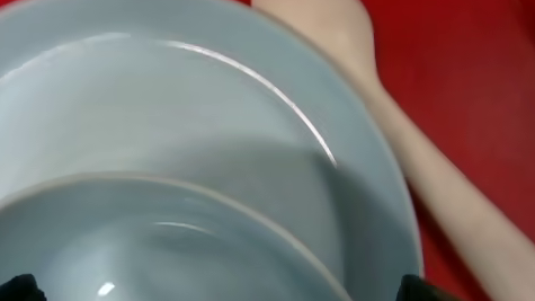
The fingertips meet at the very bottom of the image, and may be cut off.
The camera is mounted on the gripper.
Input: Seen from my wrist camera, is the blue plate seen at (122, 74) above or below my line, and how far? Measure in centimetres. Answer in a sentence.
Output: Seen from the wrist camera, the blue plate seen at (122, 74) sits off the gripper axis vertically, at 4.4 cm up.
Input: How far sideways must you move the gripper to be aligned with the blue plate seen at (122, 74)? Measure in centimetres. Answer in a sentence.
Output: Laterally, the blue plate seen at (122, 74) lies away from the gripper tips by 3.4 cm left.
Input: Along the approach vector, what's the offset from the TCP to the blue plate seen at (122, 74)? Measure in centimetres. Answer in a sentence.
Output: Counting only the direction the gripper points, the blue plate seen at (122, 74) is ahead of the jaw tips by 5.9 cm.
